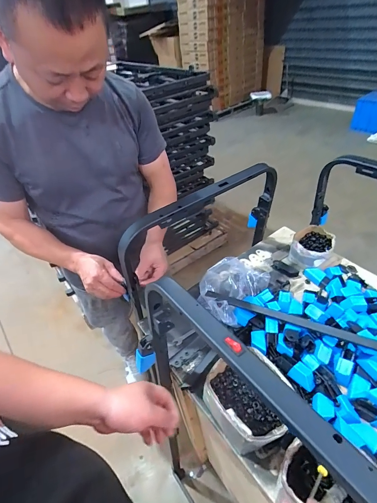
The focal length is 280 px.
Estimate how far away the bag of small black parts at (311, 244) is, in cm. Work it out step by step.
Opposite edges: (290, 247), (333, 247)
True size ~ 13.5 cm
Apparent size = 333 - 290 = 43 px
Distance from the camera = focal length * true size / apparent size = 280 * 13.5 / 43 = 87.9 cm
